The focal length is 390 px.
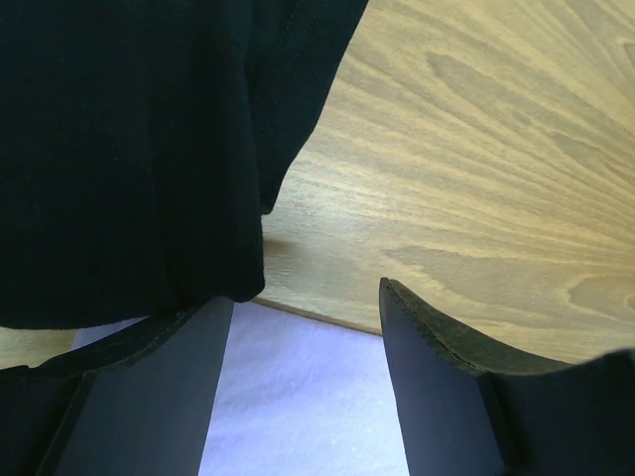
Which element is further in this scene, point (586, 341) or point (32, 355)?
point (586, 341)

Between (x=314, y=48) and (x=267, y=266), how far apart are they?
3.37 inches

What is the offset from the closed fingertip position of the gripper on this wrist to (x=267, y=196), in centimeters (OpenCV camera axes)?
(-1.5, -3.4, 0.1)

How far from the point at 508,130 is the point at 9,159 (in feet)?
0.740

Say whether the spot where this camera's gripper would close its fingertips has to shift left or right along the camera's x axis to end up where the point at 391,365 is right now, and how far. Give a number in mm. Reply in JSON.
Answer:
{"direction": "right", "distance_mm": 30}

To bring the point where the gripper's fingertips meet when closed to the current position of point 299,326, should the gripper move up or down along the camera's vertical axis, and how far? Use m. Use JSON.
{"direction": "down", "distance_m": 0.022}

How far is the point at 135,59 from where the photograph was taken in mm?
112

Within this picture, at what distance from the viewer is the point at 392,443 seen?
0.758ft

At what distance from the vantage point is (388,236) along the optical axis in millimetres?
192

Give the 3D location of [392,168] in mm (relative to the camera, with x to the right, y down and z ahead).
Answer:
(34, -36, 183)

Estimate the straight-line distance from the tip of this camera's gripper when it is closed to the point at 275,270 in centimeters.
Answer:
2.1

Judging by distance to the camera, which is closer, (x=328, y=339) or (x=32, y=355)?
(x=32, y=355)

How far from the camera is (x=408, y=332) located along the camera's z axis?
0.105 meters

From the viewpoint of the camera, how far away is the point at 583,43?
0.762 feet

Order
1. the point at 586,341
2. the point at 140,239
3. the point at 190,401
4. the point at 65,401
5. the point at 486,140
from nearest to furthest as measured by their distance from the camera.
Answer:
the point at 65,401
the point at 190,401
the point at 140,239
the point at 486,140
the point at 586,341

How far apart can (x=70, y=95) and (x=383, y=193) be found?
12.7 centimetres

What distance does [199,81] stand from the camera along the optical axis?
4.72 inches

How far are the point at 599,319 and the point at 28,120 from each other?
0.403 m

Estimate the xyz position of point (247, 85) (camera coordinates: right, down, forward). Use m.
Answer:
(-0.024, -0.052, 0.127)

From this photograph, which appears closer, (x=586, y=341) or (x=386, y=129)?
(x=386, y=129)

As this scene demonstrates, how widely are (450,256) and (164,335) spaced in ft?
0.555

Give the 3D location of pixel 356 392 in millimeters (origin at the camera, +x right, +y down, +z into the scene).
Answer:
(19, 79, 206)

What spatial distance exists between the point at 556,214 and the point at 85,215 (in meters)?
0.271

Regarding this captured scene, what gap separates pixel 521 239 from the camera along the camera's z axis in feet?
0.811

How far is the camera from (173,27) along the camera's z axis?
11.3 cm

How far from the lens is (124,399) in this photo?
6.9 centimetres

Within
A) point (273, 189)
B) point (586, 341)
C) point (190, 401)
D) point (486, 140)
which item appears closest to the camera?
point (190, 401)
